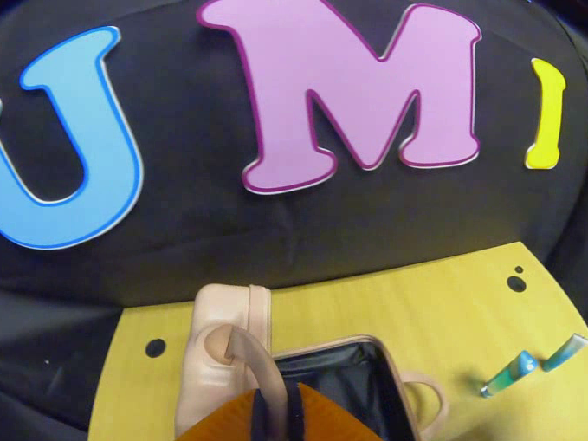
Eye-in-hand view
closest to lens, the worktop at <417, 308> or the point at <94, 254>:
the point at <94, 254>
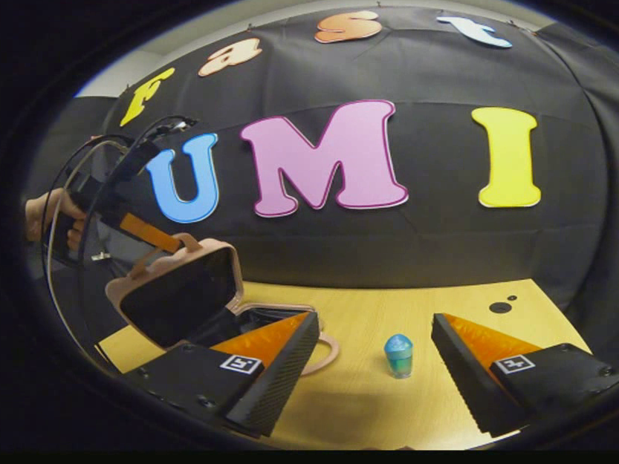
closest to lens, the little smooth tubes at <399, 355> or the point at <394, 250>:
the little smooth tubes at <399, 355>
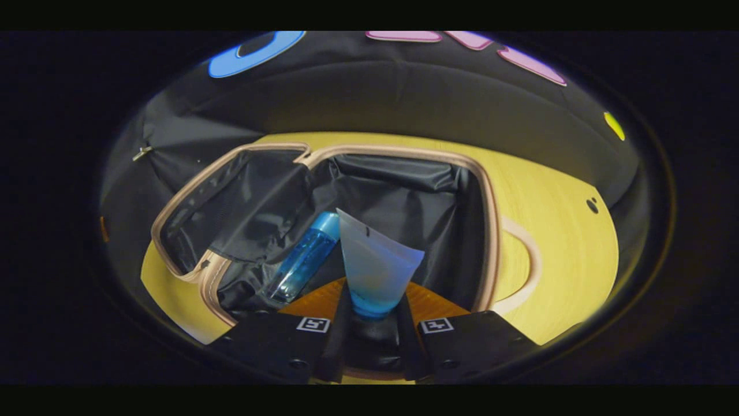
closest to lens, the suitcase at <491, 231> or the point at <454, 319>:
the point at <454, 319>
